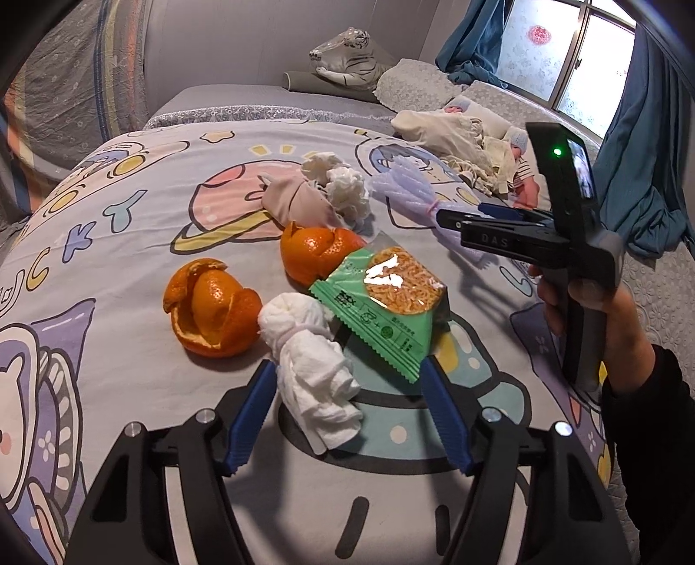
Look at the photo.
lens-to-pixel column 379, row 327 distance (centimeters): 14.1
pixel column 301, row 269 to pixel column 379, row 327 straight line (centimeters): 6.3
front-most of pixel column 191, row 393, pixel column 382, row 75: pixel column 191, row 393
larger camera distance pixel column 489, row 331 or pixel column 170, row 290: pixel column 489, row 331
more distant: pixel column 352, row 424 or pixel column 301, row 269: pixel column 301, row 269
pixel column 191, row 393 to pixel column 170, row 290 dist (centimeters): 5.7
